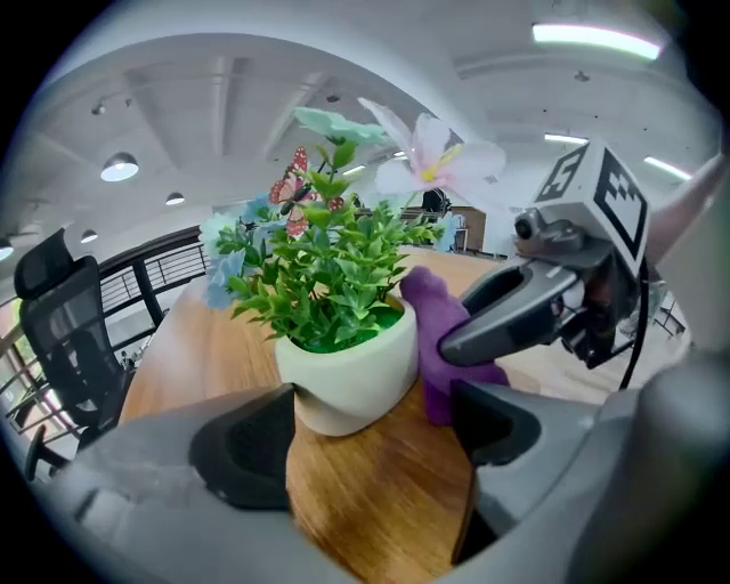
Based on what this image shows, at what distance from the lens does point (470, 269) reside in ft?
1.612

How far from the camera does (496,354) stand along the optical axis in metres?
0.094

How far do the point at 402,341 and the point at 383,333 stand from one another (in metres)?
0.021

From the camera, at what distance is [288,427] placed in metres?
0.063

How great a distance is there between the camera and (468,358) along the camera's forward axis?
0.343ft

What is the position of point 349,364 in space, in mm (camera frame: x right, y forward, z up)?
(-10, 89, -38)

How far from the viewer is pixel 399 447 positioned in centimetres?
9.9

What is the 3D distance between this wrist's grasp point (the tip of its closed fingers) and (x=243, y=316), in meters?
0.289

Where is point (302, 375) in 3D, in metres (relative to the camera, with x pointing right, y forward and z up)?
(-0.036, 0.087, -0.045)

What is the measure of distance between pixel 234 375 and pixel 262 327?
9.9 cm

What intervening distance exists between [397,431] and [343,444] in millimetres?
41

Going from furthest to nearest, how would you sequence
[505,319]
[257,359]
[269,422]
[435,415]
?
[257,359] → [435,415] → [505,319] → [269,422]

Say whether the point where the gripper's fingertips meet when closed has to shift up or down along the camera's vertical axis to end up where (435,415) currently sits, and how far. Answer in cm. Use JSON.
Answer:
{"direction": "down", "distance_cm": 4.2}

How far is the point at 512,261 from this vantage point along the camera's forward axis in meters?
0.129

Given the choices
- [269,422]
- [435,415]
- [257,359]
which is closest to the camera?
[269,422]

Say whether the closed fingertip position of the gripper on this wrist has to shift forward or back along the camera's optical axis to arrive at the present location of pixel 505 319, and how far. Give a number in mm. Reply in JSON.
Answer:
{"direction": "back", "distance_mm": 23}

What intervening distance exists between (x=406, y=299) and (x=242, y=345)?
227mm

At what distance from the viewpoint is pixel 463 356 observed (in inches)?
4.16

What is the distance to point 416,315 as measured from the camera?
131mm

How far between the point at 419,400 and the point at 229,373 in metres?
0.205

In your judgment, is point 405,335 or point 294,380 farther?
point 405,335

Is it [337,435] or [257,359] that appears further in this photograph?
[257,359]

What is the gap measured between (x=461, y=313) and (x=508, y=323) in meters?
0.038

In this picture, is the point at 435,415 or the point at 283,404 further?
the point at 435,415

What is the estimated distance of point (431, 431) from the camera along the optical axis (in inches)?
4.23

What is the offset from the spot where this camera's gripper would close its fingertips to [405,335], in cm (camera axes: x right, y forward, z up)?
(1.9, 1.2, 2.3)

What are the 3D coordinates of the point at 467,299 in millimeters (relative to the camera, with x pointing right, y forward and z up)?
(91, 145, -4)
